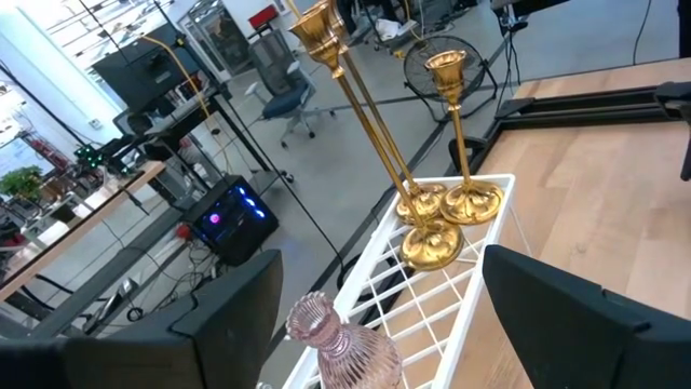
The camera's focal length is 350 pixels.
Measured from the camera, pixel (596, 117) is fifty-seven centimetres away.
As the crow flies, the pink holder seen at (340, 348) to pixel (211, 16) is four hundred seventy-three centimetres.
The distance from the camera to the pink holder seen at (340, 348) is twenty-five centimetres.
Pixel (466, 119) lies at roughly two hundred forty-six centimetres from the camera.
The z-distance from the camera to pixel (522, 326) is nine centimetres.
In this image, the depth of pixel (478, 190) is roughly thirty-seven centimetres.
